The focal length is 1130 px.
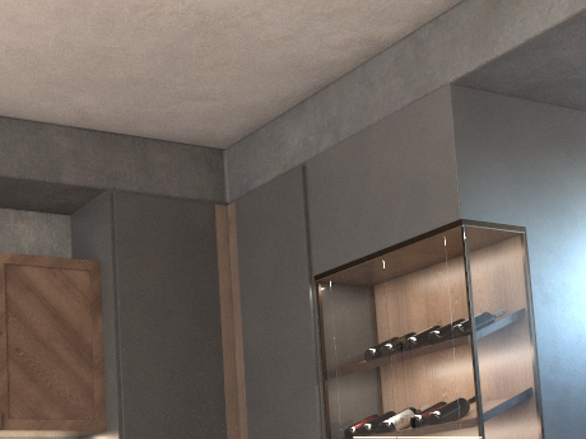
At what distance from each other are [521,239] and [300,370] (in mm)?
1234

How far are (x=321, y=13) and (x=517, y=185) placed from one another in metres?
1.06

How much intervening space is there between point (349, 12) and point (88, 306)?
196 centimetres

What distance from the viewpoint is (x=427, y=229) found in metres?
4.70

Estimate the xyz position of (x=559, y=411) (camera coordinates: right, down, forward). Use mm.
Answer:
(1076, 777, 4577)

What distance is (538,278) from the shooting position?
470 cm

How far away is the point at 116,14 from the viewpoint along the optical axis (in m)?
4.54

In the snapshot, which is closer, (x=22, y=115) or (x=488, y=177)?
(x=488, y=177)

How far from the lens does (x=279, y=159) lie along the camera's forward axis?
566 cm

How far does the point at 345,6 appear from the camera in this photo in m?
4.65

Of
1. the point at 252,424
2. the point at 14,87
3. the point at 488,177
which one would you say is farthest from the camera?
the point at 252,424

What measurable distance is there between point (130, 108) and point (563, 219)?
81.5 inches

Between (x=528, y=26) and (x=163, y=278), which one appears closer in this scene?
(x=528, y=26)

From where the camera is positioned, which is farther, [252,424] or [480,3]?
[252,424]

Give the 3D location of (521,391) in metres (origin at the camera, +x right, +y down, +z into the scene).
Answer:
(0.90, 0.68, 4.48)

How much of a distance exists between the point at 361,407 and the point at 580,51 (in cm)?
170

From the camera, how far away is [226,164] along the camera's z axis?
609 cm

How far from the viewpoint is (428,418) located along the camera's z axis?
4.56m

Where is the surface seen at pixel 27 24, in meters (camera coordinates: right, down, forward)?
(-1.06, -0.77, 4.55)

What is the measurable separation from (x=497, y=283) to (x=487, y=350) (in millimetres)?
289

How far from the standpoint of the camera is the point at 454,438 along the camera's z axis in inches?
174

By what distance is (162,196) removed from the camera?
5.81m

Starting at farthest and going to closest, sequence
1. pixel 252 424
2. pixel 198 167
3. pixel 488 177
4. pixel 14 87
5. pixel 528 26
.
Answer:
pixel 198 167
pixel 252 424
pixel 14 87
pixel 488 177
pixel 528 26
